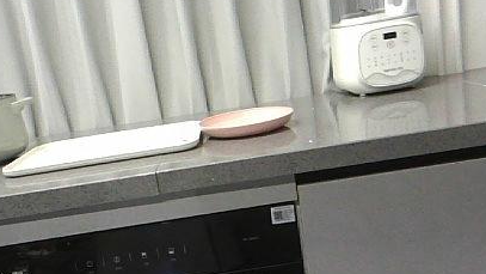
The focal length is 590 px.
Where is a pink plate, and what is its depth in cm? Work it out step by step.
Position in the image: (263, 119)
Endpoints: (202, 130), (292, 114)
Apparent size = sqrt((292 - 202)**2 + (130 - 114)**2) = 91 px
Actual size ~ 18.3 cm
Distance = focal length * actual size / apparent size = 590 * 18.3 / 91 = 118.6 cm
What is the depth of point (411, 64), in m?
1.364
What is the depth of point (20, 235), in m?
1.010
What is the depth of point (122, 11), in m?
1.525
